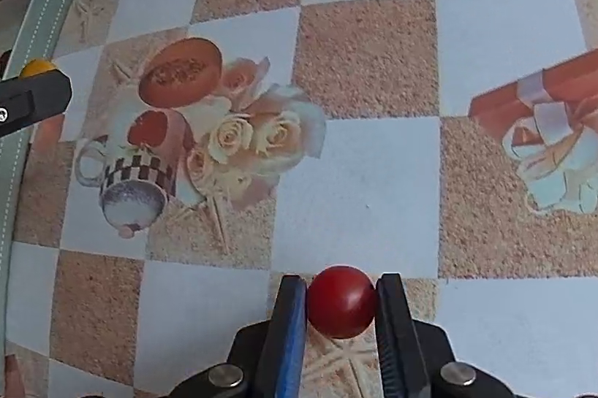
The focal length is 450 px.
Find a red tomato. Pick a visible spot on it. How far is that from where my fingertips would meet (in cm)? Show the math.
Where the fingertips would meet: at (341, 301), depth ≈ 12.9 cm
Red tomato: at (342, 301), depth ≈ 12.1 cm
Forward = object depth − fingertip depth = 12.1 − 12.9 = -0.8 cm
Right of the fingertips ≈ 0.0 cm
Down from the fingertips ≈ -0.2 cm
Total distance = √(forward² + right² + down²) = √((-0.8)² + 0.0² + (-0.2)²) = 0.8 cm
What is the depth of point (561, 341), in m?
0.141
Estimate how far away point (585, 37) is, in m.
0.169
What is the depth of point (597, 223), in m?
0.149
